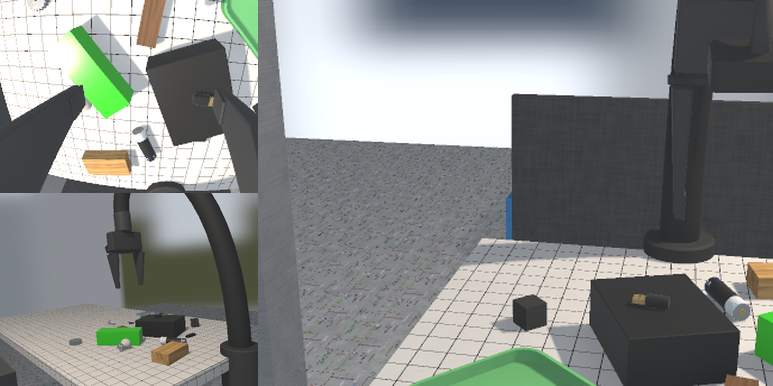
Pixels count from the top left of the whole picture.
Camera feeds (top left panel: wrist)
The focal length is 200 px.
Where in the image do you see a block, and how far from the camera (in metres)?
(152,17), 0.238 metres

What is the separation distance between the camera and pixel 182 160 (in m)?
0.38

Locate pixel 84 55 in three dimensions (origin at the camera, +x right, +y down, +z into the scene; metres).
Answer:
(-0.058, -0.052, 0.253)

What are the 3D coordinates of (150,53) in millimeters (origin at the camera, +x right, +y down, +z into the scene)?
(31, -61, 280)

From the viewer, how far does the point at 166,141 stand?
1.167ft

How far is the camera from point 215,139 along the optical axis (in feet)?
1.11

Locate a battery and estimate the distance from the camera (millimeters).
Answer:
(144, 144), 338 millimeters

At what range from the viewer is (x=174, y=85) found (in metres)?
0.24

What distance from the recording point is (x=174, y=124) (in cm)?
27.2

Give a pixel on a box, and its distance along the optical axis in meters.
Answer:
(186, 81), 0.239 meters

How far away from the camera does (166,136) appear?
1.146 ft

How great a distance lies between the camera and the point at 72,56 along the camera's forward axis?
0.841ft

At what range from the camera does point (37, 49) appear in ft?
1.00
